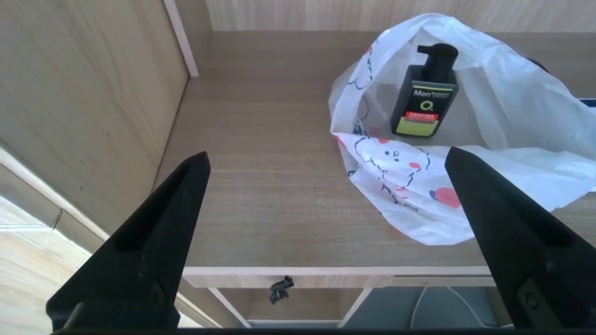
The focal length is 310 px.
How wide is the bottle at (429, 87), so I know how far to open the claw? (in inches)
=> My estimate is 2.5 in.
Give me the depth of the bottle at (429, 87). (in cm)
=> About 37.5 cm from the camera.
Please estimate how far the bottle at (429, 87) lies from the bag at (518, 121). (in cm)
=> Somewhere around 14.4 cm.
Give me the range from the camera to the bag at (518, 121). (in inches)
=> 16.2 in or so.
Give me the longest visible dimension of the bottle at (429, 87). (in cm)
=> Looks like 12.9 cm.
